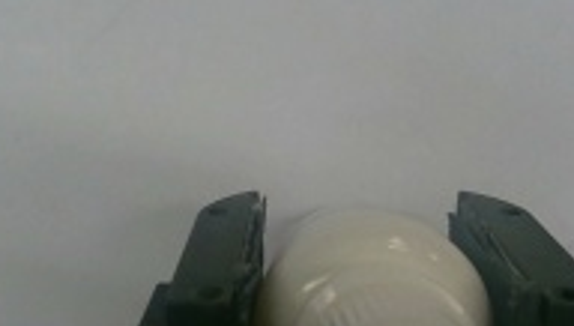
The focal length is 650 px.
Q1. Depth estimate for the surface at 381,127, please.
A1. 5.1 in.

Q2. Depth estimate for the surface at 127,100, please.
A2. It's about 5.1 in away.

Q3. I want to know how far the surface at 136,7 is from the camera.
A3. Depth: 5.2 in.

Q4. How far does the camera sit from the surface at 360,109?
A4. Maybe 5.1 in.

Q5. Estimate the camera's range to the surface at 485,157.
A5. 5.1 in.

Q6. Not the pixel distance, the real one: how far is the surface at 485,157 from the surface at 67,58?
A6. Estimated: 3.4 in.

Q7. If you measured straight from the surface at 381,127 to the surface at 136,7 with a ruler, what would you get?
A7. It comes to 2.1 in.

